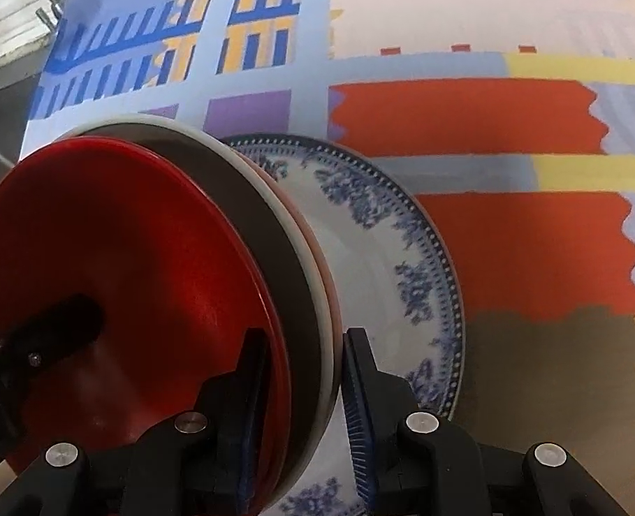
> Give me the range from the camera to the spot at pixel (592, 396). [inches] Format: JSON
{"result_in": 7.0}
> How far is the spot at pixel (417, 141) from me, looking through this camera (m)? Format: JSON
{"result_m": 0.243}
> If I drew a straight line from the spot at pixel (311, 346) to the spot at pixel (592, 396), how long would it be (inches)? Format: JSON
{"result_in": 6.6}
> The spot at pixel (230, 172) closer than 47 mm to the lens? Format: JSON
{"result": false}
